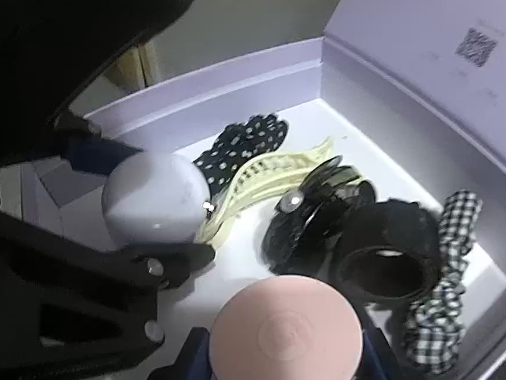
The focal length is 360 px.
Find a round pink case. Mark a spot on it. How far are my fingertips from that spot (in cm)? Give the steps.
Where the fingertips would meet: at (287, 340), depth ≈ 12.9 cm
Round pink case: at (286, 342), depth ≈ 11.0 cm
Ahead = object depth - fingertip depth = 11.0 - 12.9 = -1.9 cm
Right of the fingertips ≈ 0.0 cm
Down from the fingertips ≈ -0.5 cm
Straight-line distance = √(ahead² + right² + down²) = √((-1.9)² + 0.0² + (-0.5)²) = 2.0 cm
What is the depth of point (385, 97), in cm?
21.3
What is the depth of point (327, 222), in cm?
17.1
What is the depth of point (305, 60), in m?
0.241
